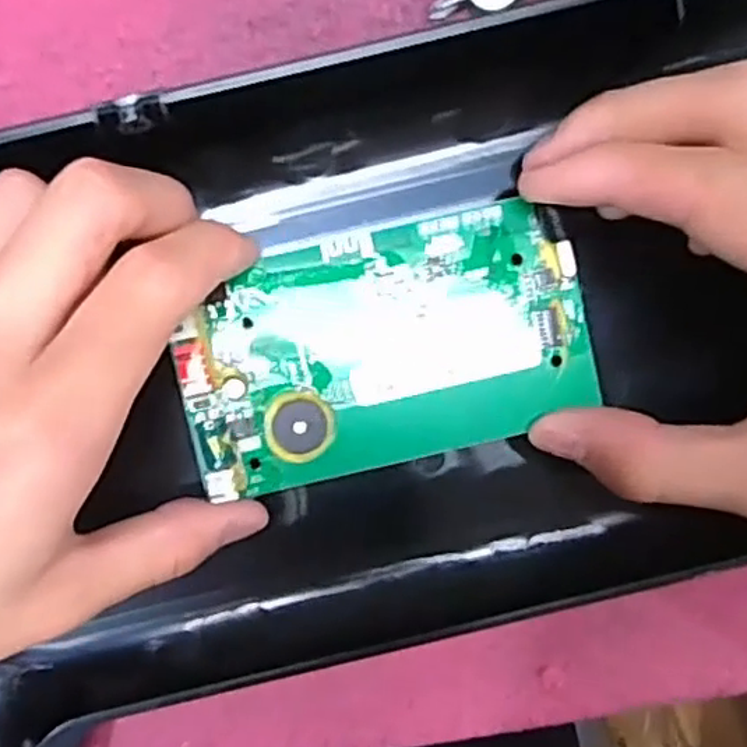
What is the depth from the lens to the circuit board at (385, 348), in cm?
21.4
